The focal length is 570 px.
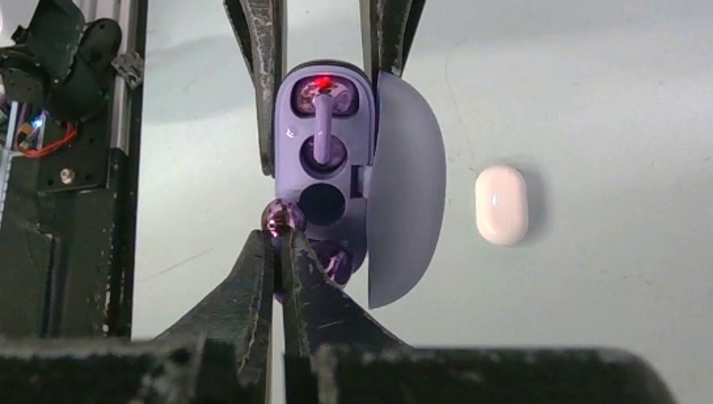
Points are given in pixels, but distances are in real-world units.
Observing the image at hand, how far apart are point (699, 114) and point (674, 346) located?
200 mm

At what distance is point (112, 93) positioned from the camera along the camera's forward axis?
548mm

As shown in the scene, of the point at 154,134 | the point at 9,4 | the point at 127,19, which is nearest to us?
the point at 9,4

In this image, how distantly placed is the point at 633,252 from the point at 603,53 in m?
0.19

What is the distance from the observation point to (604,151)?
0.51 metres

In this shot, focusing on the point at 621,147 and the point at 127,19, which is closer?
the point at 621,147

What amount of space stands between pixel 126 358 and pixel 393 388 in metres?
0.02

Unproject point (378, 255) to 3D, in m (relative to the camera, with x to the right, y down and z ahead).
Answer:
(0.005, 0.014, 0.149)

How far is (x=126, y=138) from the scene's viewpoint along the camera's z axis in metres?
0.54

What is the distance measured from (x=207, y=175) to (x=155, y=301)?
4.89 inches

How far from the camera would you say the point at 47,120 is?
0.53 m

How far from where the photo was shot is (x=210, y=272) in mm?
485

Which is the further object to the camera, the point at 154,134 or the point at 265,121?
the point at 154,134

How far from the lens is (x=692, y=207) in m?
0.49

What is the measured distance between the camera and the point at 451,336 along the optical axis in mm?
458

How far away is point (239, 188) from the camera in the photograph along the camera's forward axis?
51.2cm

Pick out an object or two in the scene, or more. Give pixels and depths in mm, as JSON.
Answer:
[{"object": "case", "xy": [289, 167], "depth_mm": 154}]

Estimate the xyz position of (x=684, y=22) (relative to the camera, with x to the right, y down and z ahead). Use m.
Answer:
(0.296, -0.164, 0.548)
